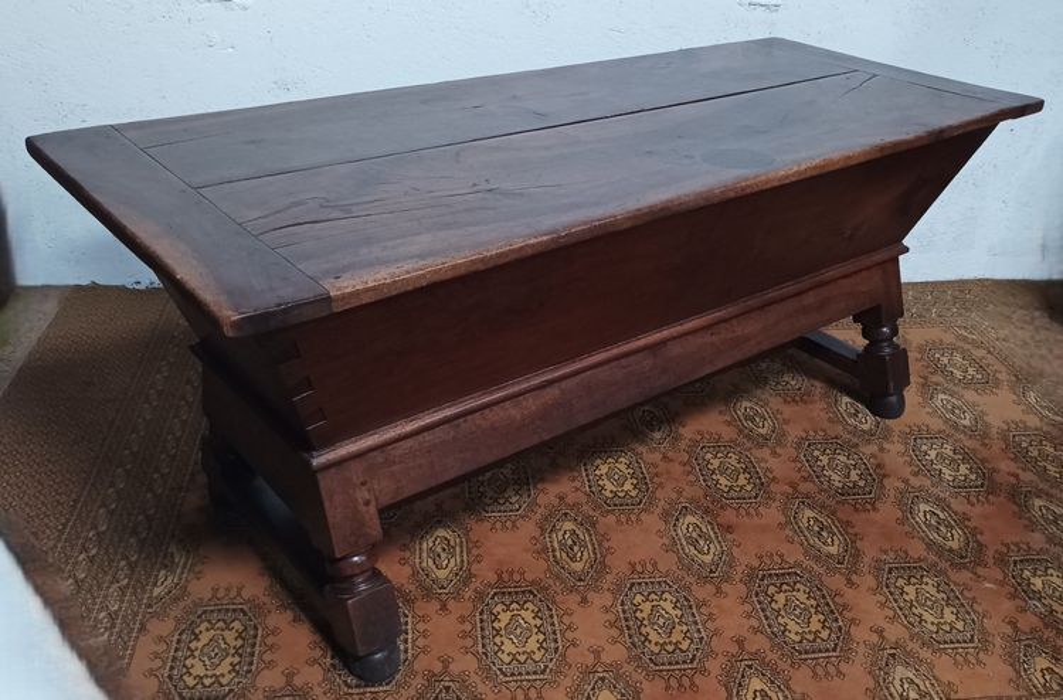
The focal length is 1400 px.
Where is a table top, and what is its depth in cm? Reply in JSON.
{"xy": [481, 166], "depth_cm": 243.4}
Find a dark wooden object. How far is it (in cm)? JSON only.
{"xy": [516, 267], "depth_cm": 225.8}
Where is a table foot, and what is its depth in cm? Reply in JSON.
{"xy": [363, 617], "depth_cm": 237.5}
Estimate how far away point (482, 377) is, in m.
2.39
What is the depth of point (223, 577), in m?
2.64
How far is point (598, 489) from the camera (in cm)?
291.3
